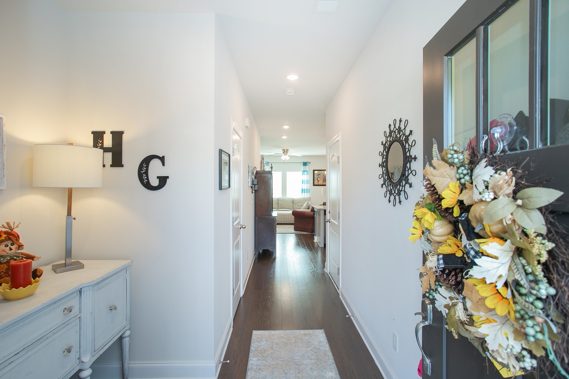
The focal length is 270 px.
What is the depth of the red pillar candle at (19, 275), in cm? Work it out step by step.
Opposite edges: (21, 259), (21, 287)
Physical size ~ 12.5 cm
Apparent size = 287 - 259 = 28 px
Depth = focal length * physical size / apparent size = 270 * 12.5 / 28 = 120.5 cm
